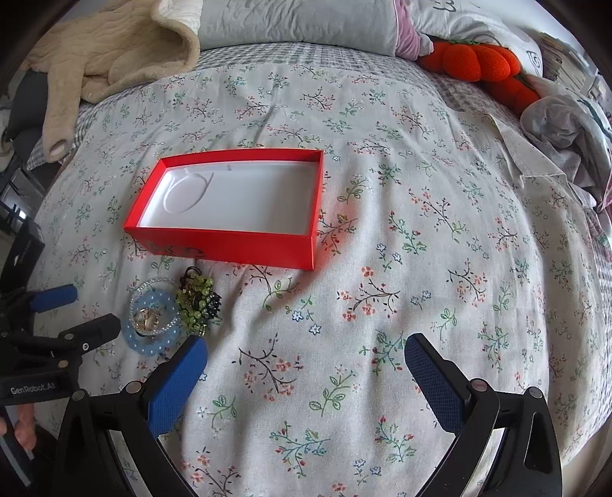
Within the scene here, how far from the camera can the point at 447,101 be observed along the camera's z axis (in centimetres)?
39.0

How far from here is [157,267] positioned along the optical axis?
0.701ft

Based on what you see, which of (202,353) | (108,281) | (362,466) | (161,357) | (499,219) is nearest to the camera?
(202,353)

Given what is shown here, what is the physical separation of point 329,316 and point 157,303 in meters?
0.17

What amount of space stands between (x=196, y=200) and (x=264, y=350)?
153mm

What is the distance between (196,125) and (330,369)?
1.372ft

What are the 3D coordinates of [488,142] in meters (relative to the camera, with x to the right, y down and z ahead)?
(0.343, -0.240, 0.296)

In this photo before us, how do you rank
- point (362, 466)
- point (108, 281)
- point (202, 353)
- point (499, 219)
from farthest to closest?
point (499, 219) → point (108, 281) → point (362, 466) → point (202, 353)

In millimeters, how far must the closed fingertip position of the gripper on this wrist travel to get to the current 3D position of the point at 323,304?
68

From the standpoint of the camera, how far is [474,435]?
4.0 cm

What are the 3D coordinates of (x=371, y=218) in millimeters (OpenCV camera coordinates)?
(67, -53, 231)

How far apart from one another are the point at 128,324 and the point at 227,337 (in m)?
0.12

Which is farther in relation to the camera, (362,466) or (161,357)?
(161,357)

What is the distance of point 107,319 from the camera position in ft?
0.38

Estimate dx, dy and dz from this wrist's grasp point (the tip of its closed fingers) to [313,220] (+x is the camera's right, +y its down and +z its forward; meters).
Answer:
(0.003, -0.070, 0.031)

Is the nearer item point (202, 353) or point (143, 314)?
point (202, 353)

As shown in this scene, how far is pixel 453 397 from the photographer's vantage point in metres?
0.06

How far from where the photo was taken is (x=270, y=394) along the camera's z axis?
16.4 cm

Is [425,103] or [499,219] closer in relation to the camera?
[499,219]

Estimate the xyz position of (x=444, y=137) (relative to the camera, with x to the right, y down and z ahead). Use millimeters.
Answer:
(236, -227, 307)

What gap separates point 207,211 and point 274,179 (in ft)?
0.22

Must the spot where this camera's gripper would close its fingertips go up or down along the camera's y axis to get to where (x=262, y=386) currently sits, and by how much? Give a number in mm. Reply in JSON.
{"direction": "down", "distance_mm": 56}

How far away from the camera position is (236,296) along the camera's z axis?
0.20m

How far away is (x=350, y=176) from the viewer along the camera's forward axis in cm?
24.9

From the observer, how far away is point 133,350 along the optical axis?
0.18 metres

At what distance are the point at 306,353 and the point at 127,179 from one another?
0.34 m

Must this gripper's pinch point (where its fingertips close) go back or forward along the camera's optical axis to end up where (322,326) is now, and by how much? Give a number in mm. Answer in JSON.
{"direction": "forward", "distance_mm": 63}
